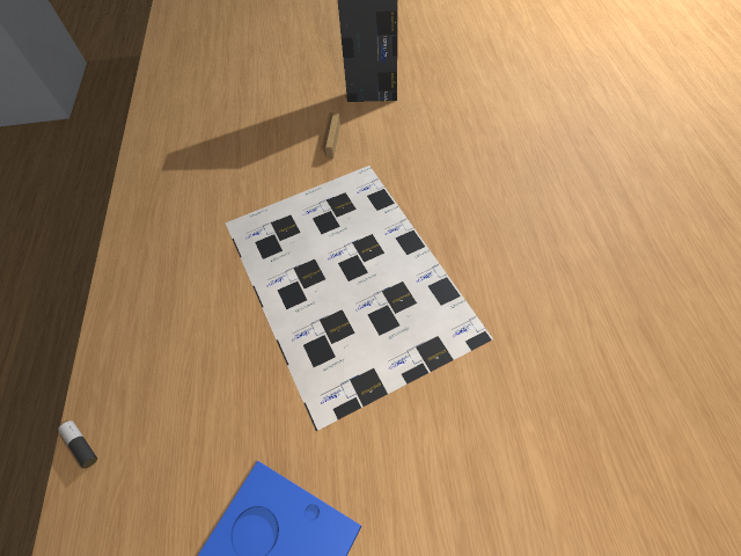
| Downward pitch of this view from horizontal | 58 deg |
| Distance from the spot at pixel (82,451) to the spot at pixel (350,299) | 30.3 centimetres |
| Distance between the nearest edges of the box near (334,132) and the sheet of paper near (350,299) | 3.6 centimetres |
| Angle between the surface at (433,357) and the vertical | 90 deg |
